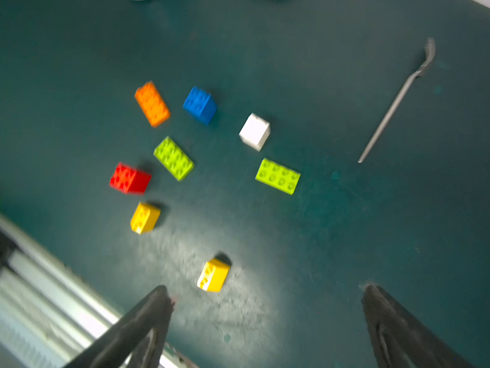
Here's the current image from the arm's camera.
Compared with the jaws, is the metal fork seen at x=399, y=96 on the left or the right?
A: right
B: left

A: right

how far forward along the tool axis is the metal fork seen at x=399, y=96 relative to the finger tips
A: 2567 mm
B: 622 mm
C: 1263 mm
D: 306 mm

D: 306 mm

